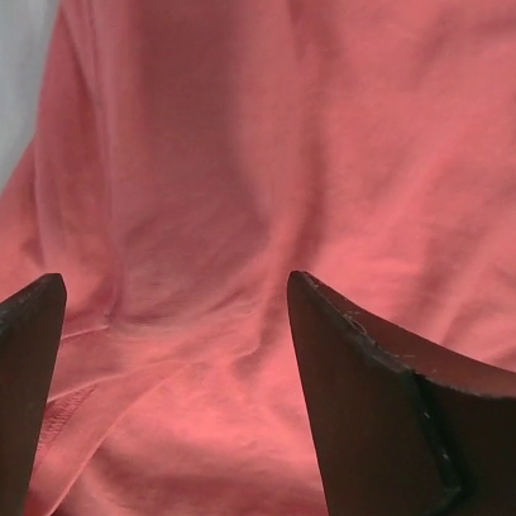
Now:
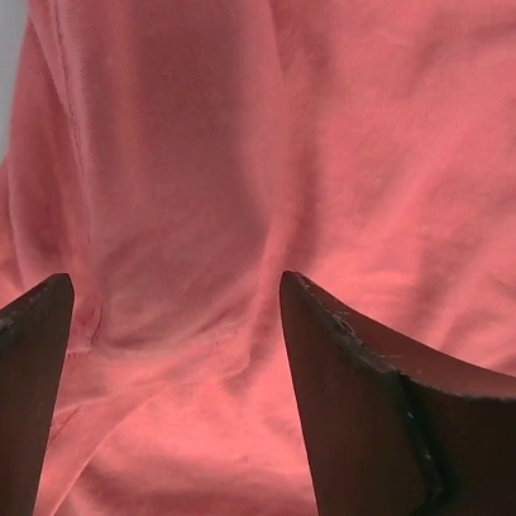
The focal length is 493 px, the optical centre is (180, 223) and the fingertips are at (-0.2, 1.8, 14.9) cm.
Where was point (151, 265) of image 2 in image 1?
[169, 242]
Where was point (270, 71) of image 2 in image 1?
[284, 60]
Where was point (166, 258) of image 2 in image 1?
[183, 236]
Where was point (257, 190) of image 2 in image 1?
[270, 174]
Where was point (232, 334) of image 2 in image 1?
[244, 314]
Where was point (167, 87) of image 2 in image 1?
[188, 73]
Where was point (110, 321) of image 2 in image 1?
[128, 298]
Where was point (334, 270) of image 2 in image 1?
[342, 255]
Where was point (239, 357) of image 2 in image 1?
[250, 338]
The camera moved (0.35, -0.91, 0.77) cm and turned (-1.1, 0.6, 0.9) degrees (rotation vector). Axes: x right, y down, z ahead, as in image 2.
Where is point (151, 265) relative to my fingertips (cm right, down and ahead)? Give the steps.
Same point in image 1: (169, 242)
Lens distortion: small
Without the rotation = (169, 242) rotated by (1.1, -0.6, -0.9) degrees = (164, 233)
Disparity in y = 233 - 265 = -32 px
Pixels from centre = 233 - 223 = 10 px
Depth = (focal length × move down - pixels from centre × move ahead) / disparity = (493 × (-0.91) - 10 × 0.77) / (-32) = (-448.63 - 7.7) / (-32) = -456.33 / (-32) = 14.3 cm
Right of the camera = (x - centre x) × depth / focal length = (151 - 180) × 14.3 / 493 = -0.8 cm
Down from the camera = (y - centre y) × depth / focal length = (265 - 223) × 14.3 / 493 = 1.2 cm
From the fingertips = (right, down, depth) - fingertips = (-0.8, 1.2, 14.3) - (-0.2, 1.8, 14.9) = (-0.6, -0.6, -0.6) cm
Would the fingertips close on that exact spot? yes
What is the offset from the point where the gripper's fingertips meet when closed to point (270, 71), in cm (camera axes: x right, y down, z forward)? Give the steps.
Same point in image 1: (284, 60)
Lens distortion: small
Without the rotation = (284, 60) rotated by (1.1, -0.6, -0.9) degrees = (277, 48)
Disparity in y = 48 - 71 = -23 px
Pixels from centre = 48 - 223 = -175 px
Depth = (focal length × move down - pixels from centre × move ahead) / disparity = (493 × (-0.91) - (-175) × 0.77) / (-23) = (-448.63 - (-134.75)) / (-23) = -313.88 / (-23) = 13.6 cm
Right of the camera = (x - centre x) × depth / focal length = (270 - 180) × 13.6 / 493 = 2.5 cm
Down from the camera = (y - centre y) × depth / focal length = (71 - 223) × 13.6 / 493 = -4.2 cm
From the fingertips = (right, down, depth) - fingertips = (2.5, -4.2, 13.6) - (-0.2, 1.8, 14.9) = (2.7, -6.0, -1.3) cm
Would the fingertips close on that exact spot? no
